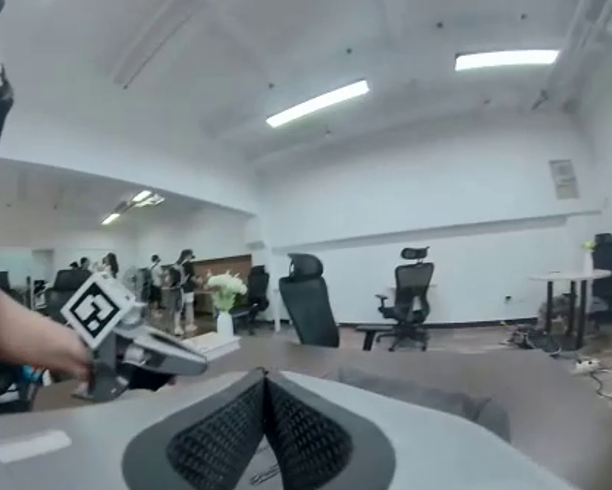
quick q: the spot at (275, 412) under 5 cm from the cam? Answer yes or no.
No.
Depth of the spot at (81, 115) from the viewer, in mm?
~1345 mm.
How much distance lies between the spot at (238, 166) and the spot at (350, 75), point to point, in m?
~2.196 m.
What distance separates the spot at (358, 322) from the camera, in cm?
~324.7 cm.
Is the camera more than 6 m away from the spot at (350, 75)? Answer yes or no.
No.
